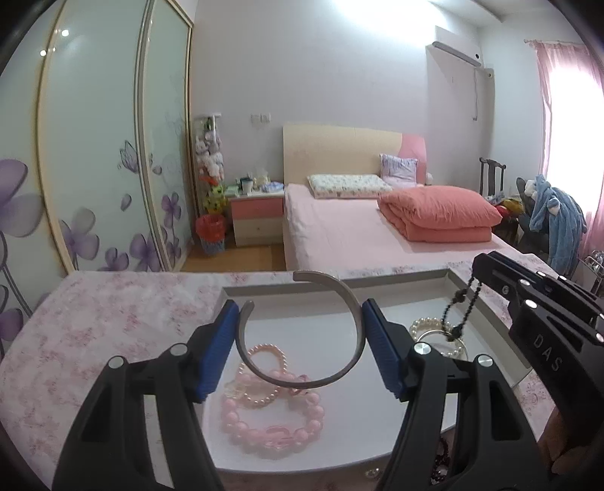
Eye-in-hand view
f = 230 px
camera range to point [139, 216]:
113 cm.
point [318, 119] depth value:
189 cm.
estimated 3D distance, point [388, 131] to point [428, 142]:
54 cm.
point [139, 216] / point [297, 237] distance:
96 cm.
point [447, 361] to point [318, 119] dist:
219 cm.
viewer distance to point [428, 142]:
206 cm.
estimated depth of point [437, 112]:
191 cm.
